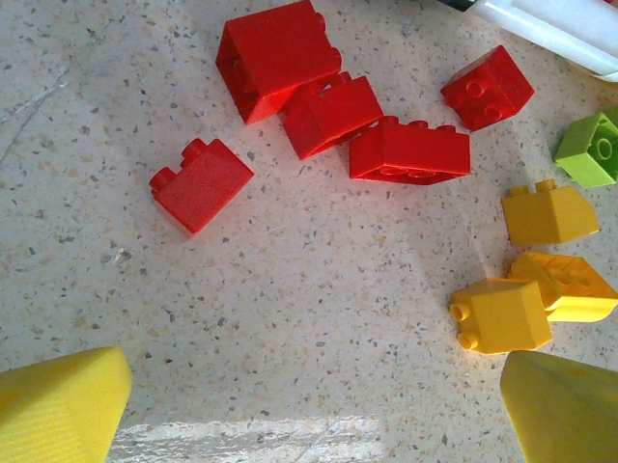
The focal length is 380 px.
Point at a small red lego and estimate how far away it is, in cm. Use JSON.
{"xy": [194, 193], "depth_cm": 13.1}
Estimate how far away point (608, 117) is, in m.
0.247
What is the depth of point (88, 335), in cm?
14.3
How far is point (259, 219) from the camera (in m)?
0.170
